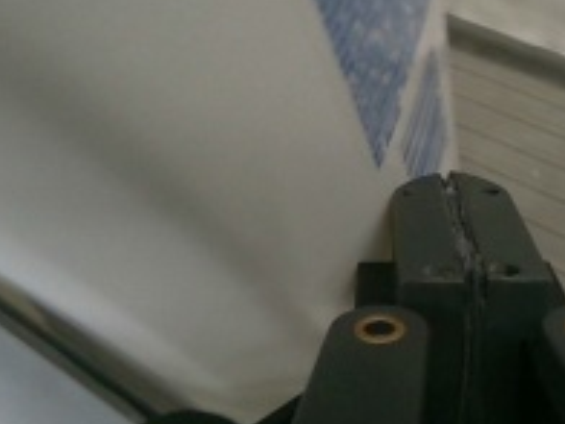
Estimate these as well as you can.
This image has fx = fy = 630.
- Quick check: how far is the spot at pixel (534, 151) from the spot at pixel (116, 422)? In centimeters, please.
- 13.8 centimetres
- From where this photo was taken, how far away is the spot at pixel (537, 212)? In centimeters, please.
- 17.0 centimetres
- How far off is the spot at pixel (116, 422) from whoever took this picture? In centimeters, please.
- 17.3 centimetres
